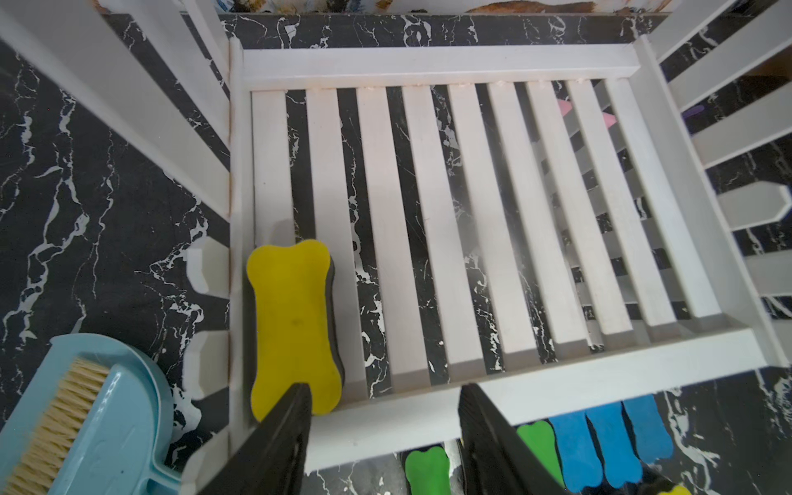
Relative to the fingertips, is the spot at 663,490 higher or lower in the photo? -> lower
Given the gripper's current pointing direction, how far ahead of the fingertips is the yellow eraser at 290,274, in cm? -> around 4.4 centimeters
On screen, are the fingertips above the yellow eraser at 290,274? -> no
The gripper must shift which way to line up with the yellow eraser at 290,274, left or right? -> left
